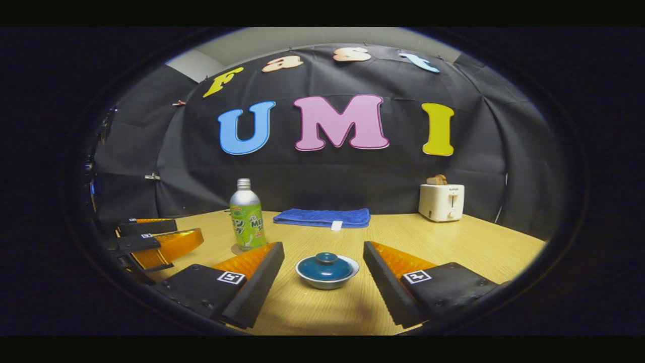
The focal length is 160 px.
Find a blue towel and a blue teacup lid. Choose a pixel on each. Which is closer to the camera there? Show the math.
Blue towel: pixel (301, 217), depth ≈ 60.1 cm
Blue teacup lid: pixel (323, 267), depth ≈ 18.1 cm
Depths: 18.1 < 60.1
Answer: blue teacup lid
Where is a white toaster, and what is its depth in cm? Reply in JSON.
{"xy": [442, 197], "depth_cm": 44.2}
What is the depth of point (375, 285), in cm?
18.7
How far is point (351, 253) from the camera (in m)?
0.32
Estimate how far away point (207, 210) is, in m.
0.63
